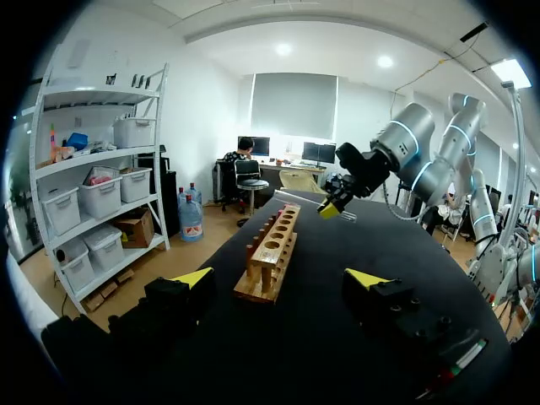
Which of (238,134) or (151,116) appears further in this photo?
(238,134)

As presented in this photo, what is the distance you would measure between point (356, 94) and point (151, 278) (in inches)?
137.51

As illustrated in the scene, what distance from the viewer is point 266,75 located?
8.286ft

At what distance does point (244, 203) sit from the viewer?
107.64 inches

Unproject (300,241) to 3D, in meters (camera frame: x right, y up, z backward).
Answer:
(0.058, -0.092, -0.450)

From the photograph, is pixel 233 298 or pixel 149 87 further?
pixel 149 87

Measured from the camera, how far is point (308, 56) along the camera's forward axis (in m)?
1.76

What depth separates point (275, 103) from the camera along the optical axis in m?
2.67

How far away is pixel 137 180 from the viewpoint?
1029 mm

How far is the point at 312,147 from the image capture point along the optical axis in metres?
2.69

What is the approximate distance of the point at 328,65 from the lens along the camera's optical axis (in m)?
1.92

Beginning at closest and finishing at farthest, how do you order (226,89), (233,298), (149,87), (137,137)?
(233,298)
(137,137)
(149,87)
(226,89)

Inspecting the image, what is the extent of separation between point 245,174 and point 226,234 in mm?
743

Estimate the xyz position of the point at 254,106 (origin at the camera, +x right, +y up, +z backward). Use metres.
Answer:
(-0.428, 1.773, -2.802)

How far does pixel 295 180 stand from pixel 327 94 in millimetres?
1628

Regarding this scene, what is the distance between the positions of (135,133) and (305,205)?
1326 mm

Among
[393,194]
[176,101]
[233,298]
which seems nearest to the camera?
[233,298]

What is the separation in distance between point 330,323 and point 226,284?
18.0cm

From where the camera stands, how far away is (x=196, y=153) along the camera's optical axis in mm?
2310

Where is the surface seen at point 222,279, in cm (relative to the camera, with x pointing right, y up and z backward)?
(-9.9, -13.0, -28.5)

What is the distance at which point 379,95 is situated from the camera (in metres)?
2.12

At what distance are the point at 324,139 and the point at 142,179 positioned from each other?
8.308ft

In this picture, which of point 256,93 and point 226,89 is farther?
point 256,93
